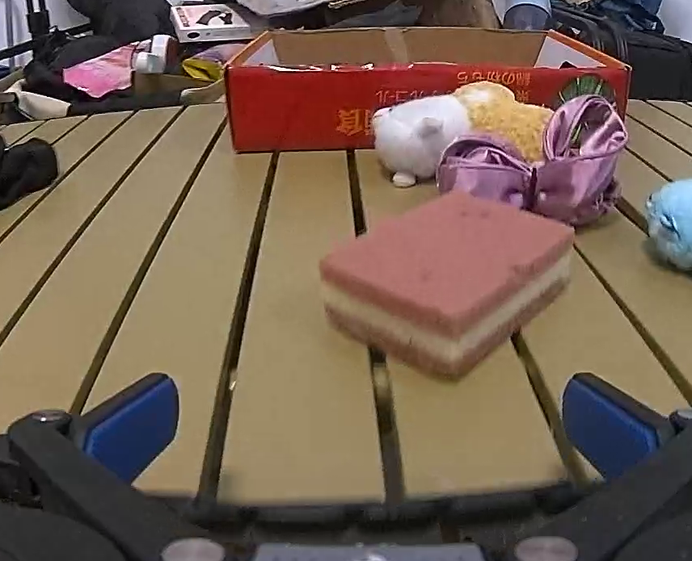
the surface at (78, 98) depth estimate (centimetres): 75
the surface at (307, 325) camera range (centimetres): 27
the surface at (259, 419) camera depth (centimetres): 22
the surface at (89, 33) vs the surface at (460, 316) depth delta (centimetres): 79
